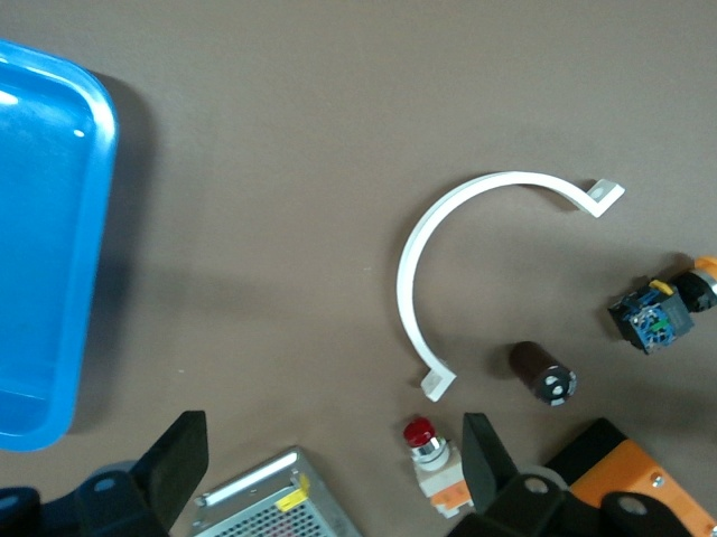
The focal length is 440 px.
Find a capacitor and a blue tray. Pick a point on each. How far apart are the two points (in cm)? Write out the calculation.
Capacitor: pixel (551, 380), depth ~ 29.5 cm
Blue tray: pixel (58, 122), depth ~ 28.2 cm
Gap in the image plane ~ 37.1 cm
Depth gap = 29.5 - 28.2 = 1.3 cm
Distance = sqrt(gap in the image plane**2 + depth gap**2) = sqrt(37.1**2 + 1.3**2) = 37.1 cm
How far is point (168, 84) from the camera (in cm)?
28.3
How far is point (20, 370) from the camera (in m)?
0.319
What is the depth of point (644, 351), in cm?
31.8
